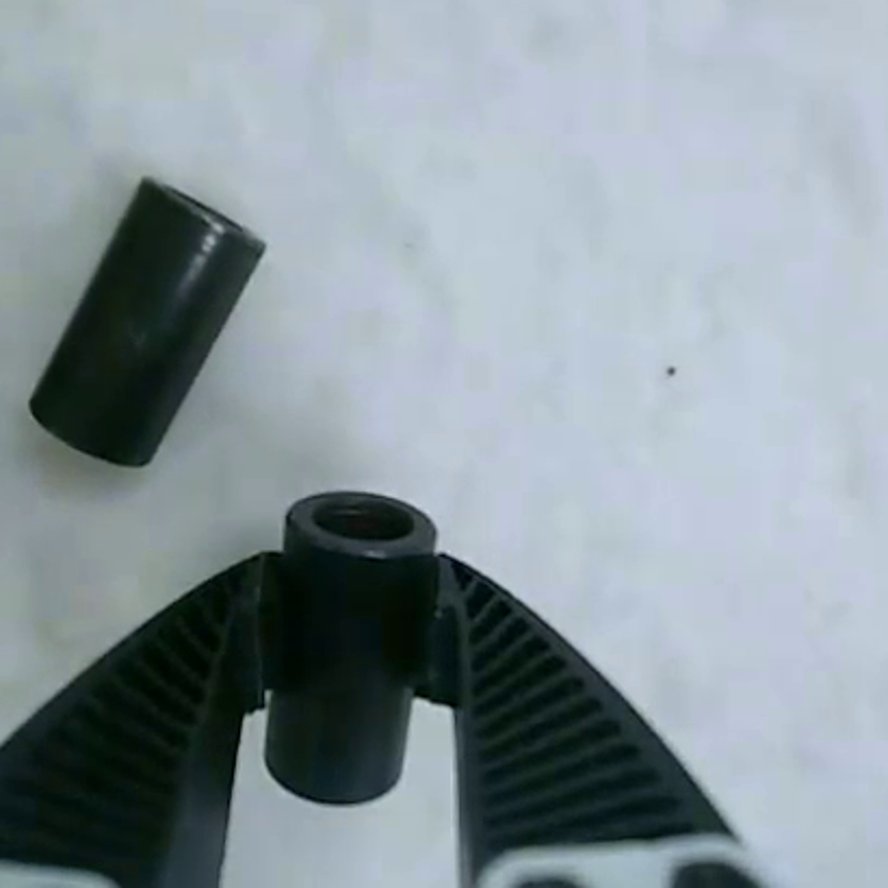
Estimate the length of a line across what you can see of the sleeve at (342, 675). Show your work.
Real span ≈ 4.0 cm
Opposite edges: (322, 801), (373, 493)
Span in the image = √((373 - 322)² + (801 - 493)²) = 312 px
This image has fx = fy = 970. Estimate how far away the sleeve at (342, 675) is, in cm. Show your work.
Distance = focal length × real span / span in the image = 970 × 4.0 / 312 = 12.4 cm
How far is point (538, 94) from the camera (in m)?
0.132
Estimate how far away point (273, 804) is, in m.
0.155
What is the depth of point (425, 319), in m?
0.138
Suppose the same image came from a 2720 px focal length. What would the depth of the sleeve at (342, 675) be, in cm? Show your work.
Distance = focal length × real span / span in the image = 2720 × 4.0 / 312 = 34.9 cm
